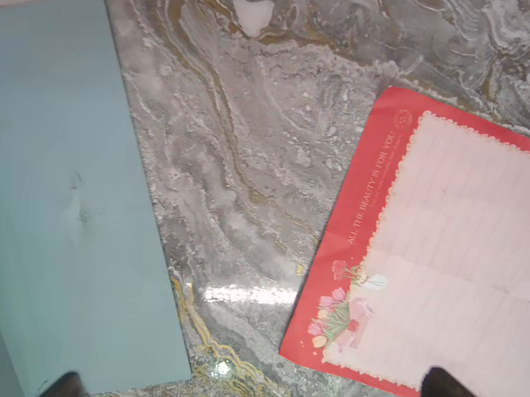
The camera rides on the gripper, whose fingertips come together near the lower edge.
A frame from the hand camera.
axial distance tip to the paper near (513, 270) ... 108 mm.
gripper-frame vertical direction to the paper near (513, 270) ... Down.
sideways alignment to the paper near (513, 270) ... Right: 161 mm.
